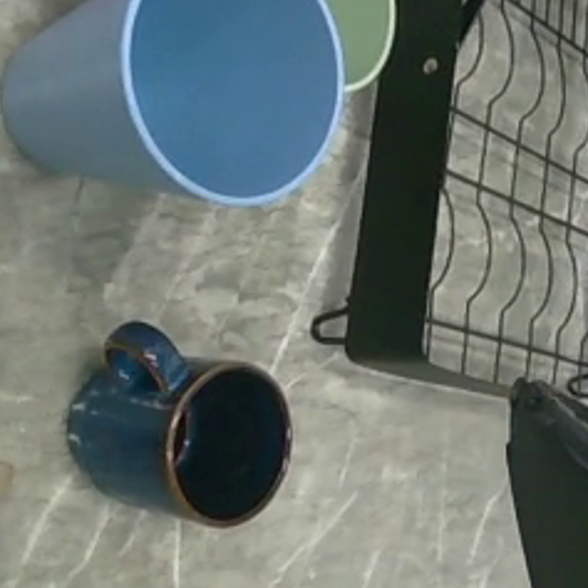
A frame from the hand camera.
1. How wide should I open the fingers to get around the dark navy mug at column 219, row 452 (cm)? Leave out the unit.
6.1
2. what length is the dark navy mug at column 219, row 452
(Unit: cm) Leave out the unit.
9.3
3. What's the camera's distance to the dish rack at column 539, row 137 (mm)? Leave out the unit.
682
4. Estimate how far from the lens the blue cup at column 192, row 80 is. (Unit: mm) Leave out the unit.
365
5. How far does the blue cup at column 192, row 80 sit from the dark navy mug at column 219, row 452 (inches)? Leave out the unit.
6.1
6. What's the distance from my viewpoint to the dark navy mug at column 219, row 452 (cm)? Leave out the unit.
41.0
